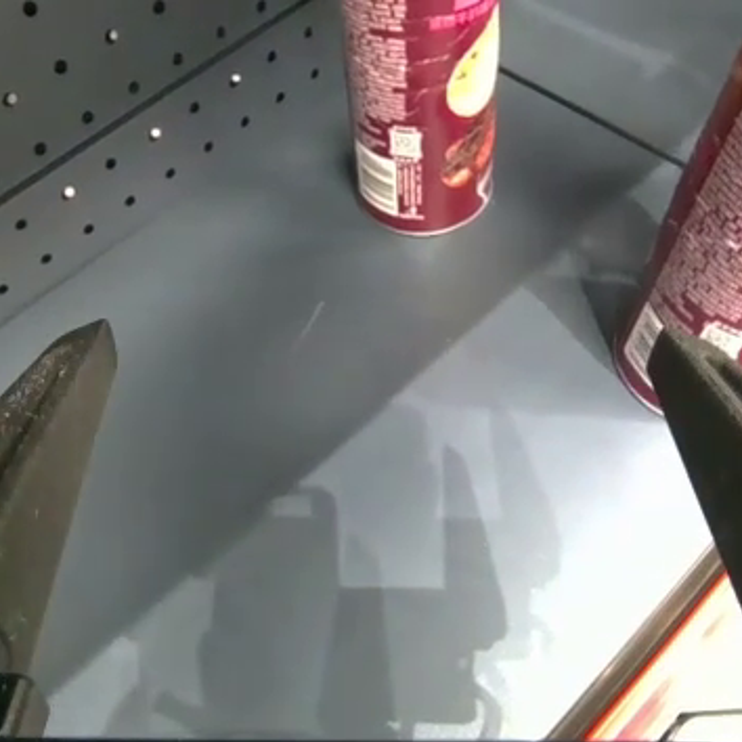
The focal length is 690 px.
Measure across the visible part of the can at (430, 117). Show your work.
Physical size ≈ 5.7 cm
Edge pixels: (353, 117), (493, 117)
Size in the image = 493 − 353 = 140 px
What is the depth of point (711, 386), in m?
0.107
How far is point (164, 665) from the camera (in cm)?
24.0
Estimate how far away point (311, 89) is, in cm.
37.3
